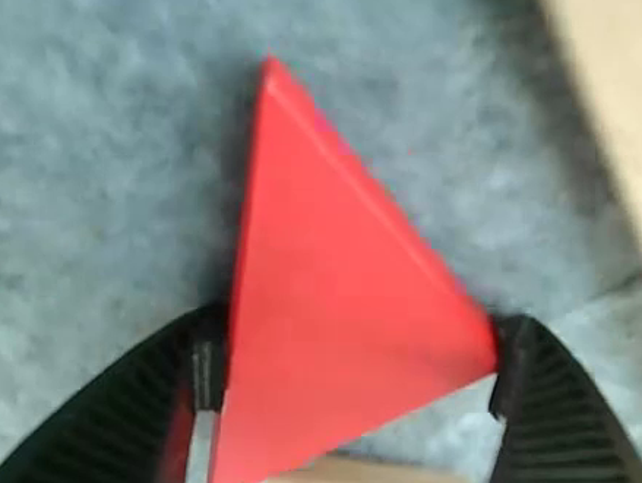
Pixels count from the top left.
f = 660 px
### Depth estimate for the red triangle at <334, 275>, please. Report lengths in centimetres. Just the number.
9.8

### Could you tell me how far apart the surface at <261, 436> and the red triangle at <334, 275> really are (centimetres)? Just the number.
4.1

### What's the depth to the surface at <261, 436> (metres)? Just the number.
0.123

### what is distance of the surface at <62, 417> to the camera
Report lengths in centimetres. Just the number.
8.9

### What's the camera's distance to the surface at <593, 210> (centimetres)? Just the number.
10.1

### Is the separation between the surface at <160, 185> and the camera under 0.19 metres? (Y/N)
Y

